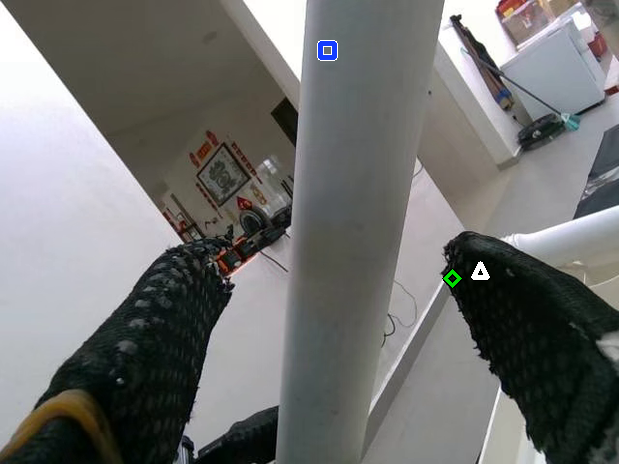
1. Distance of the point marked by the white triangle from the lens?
84 millimeters.
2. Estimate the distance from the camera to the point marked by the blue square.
76 millimeters.
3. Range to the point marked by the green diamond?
93 millimeters.
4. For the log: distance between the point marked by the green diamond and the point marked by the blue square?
58 millimeters.
